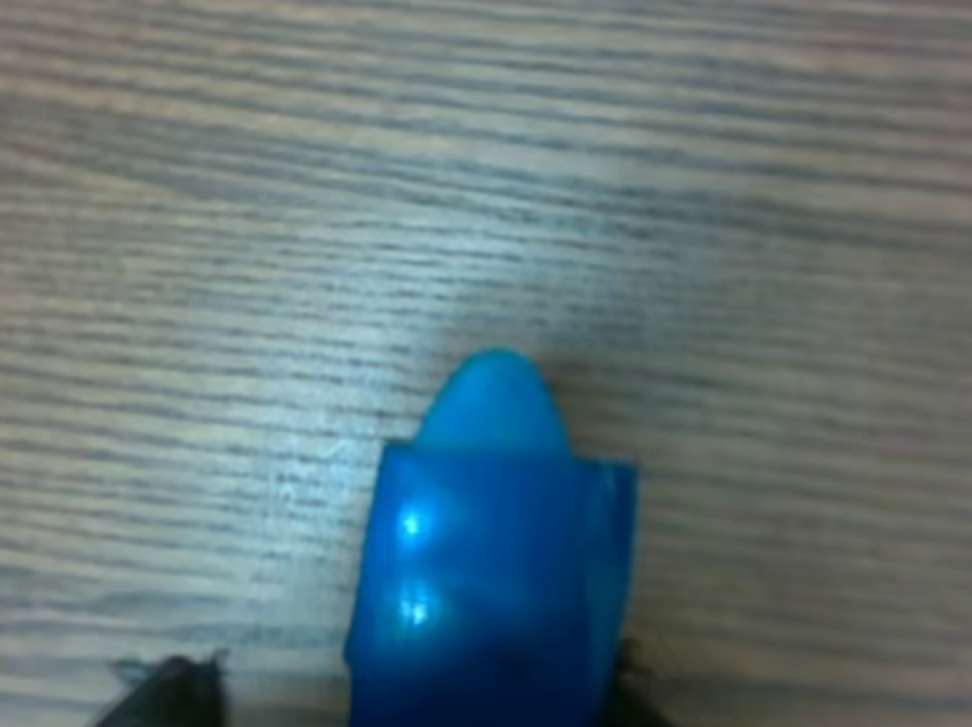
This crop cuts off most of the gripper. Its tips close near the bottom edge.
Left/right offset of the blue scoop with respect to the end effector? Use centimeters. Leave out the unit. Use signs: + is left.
-0.8
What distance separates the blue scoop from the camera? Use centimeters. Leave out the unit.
7.2
